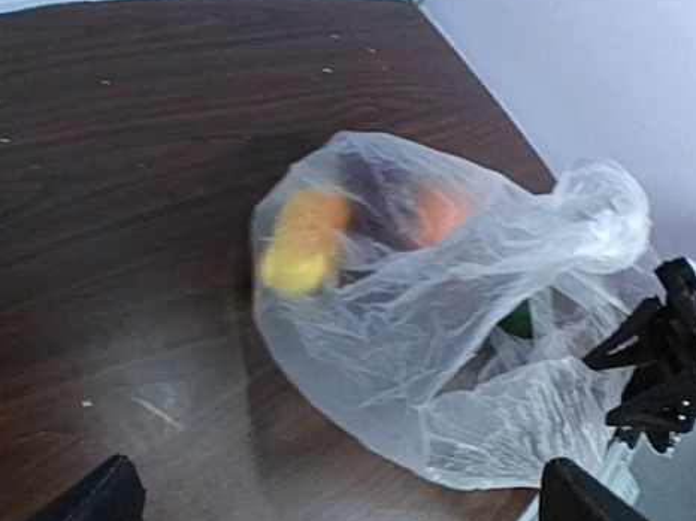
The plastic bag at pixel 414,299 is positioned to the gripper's right.
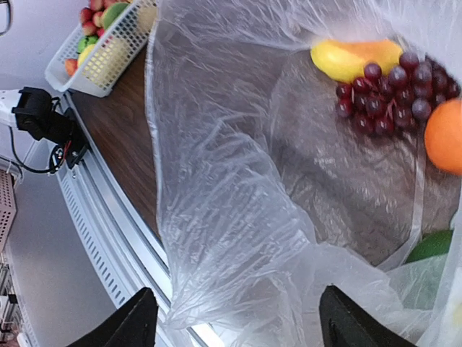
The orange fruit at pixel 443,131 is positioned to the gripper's right.
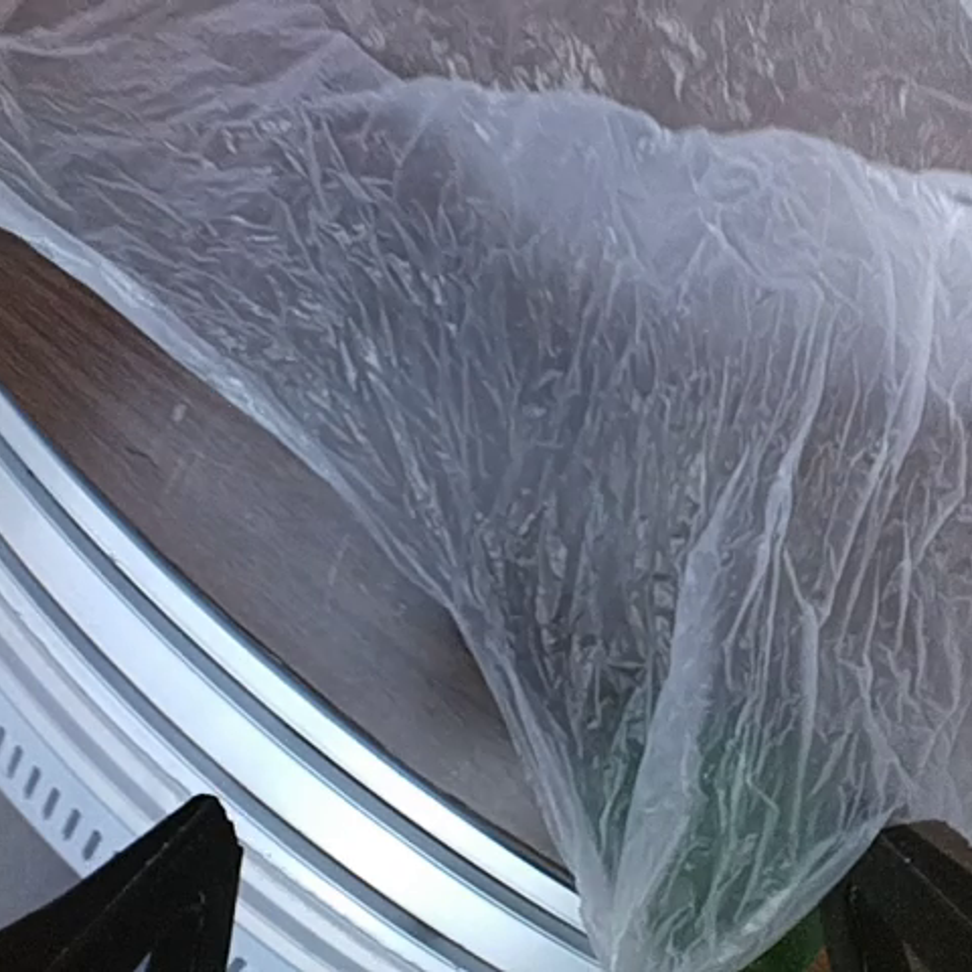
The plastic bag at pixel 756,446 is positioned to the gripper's right.
